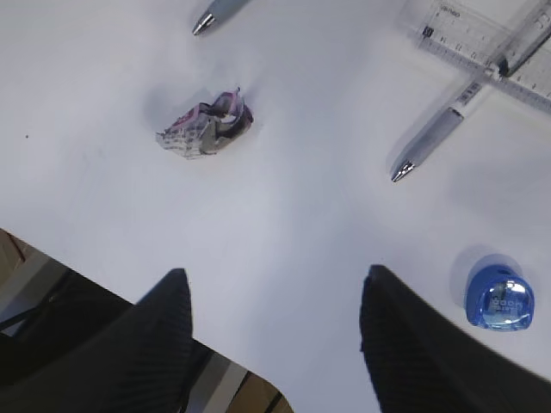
The vertical component of the blue pencil sharpener's offset from the gripper axis, in the wrist image, is 0.10 meters down.
The distance from the camera to the blue pencil sharpener is 0.27 meters.
The side-to-side move that centers the gripper on the blue pencil sharpener is 0.14 meters to the right.
